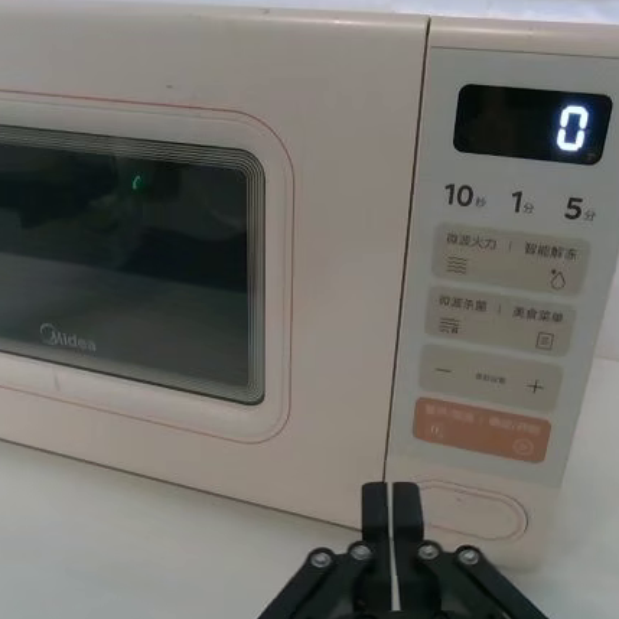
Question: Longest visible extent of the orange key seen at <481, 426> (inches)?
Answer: About 2.3 in

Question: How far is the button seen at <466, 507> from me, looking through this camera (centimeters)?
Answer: About 26.5 cm

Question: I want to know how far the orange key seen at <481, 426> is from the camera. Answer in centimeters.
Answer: About 24.8 cm

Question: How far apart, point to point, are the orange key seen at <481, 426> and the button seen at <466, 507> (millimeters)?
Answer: About 46 mm

